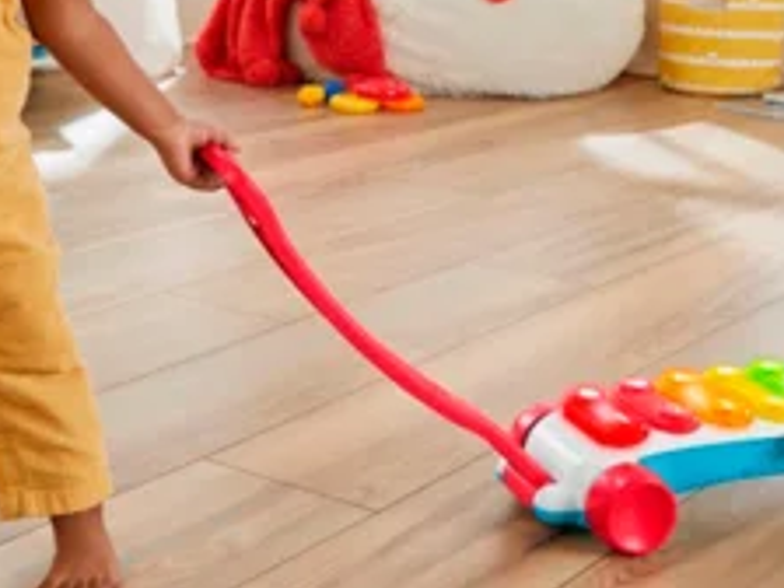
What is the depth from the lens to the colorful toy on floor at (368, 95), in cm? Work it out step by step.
Edge pixels: (295, 97), (422, 97)
True span parallel to the image plane ≈ 26.2 cm
Span in the image = 422 − 295 = 127 px
Focal length ≈ 1780 px
Distance = focal length × true span ÷ span in the image = 1780 × 26.2 ÷ 127 = 367.2 cm
